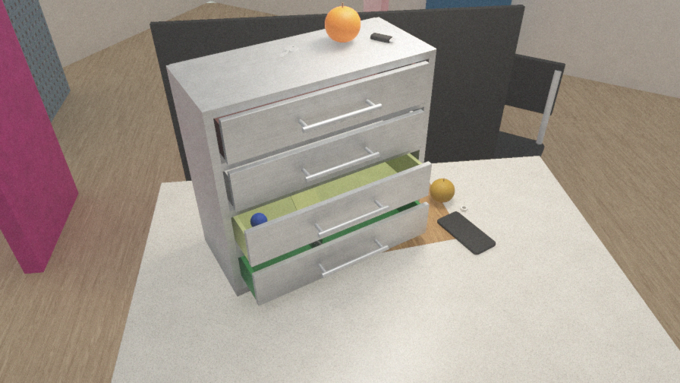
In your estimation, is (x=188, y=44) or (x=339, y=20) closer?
(x=339, y=20)

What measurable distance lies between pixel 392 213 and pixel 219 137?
0.540m

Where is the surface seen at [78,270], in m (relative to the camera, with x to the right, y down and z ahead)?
(-1.218, 0.370, 2.470)

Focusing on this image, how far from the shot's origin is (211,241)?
1.191 meters

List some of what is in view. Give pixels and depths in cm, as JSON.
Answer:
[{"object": "phone", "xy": [466, 232], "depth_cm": 126.9}, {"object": "tile", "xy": [305, 199], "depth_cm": 117.9}, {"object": "plug", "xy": [382, 38], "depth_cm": 106.5}, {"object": "ball", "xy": [258, 219], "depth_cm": 108.4}]

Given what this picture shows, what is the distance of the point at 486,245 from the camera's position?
4.047 feet

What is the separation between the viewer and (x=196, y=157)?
101.7 cm

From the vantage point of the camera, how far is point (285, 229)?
40.06 inches

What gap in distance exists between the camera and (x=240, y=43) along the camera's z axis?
5.097ft

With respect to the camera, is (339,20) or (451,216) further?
(451,216)

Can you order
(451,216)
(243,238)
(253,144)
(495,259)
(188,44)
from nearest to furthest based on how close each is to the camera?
(253,144) < (243,238) < (495,259) < (451,216) < (188,44)

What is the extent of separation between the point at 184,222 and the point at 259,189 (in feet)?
1.367

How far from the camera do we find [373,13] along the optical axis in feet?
5.077

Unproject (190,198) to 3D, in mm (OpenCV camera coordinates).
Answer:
(-394, 19, 1392)

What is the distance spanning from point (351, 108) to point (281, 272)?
354 millimetres

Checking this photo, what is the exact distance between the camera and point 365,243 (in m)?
1.158

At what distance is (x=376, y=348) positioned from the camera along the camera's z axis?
1.026 meters

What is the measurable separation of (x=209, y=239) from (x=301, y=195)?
23.2 centimetres
